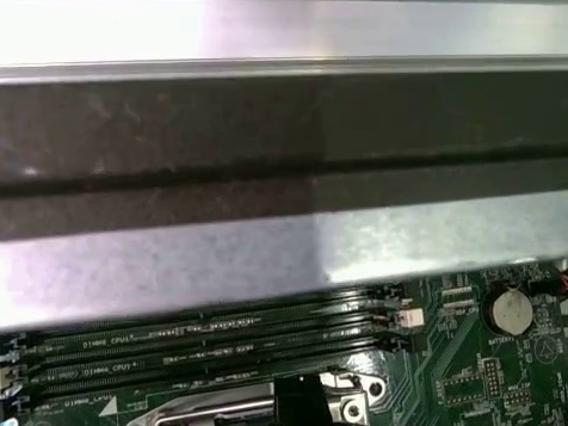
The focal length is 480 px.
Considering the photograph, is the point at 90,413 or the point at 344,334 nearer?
the point at 90,413

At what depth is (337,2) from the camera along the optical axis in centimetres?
23.7

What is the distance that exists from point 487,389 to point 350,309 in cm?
7.3

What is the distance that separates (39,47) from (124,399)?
5.94 inches

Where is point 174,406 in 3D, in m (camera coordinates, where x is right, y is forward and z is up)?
(-0.040, 0.174, -0.072)

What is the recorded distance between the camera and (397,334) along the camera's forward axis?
0.189 m

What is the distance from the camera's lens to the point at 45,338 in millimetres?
161

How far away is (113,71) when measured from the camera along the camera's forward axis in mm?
208

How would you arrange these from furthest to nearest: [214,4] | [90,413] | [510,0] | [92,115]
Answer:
[510,0] > [214,4] > [90,413] > [92,115]

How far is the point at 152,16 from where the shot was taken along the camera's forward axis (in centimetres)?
21.4

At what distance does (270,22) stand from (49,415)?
0.192 meters

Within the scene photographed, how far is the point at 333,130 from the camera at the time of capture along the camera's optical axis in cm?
4.0

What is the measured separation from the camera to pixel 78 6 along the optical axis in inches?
8.12

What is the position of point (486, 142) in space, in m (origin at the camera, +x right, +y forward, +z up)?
(0.018, 0.044, 0.006)

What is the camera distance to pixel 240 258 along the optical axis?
0.038 metres

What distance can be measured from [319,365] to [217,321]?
4.3 centimetres

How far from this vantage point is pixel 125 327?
172mm

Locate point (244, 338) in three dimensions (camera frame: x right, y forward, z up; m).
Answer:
(-0.016, 0.183, -0.048)

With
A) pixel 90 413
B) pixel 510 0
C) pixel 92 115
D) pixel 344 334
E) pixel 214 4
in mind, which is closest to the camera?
pixel 92 115

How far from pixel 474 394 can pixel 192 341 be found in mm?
123

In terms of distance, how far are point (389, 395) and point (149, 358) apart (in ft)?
0.321

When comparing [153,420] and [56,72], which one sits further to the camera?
[56,72]

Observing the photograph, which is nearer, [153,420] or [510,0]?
[153,420]
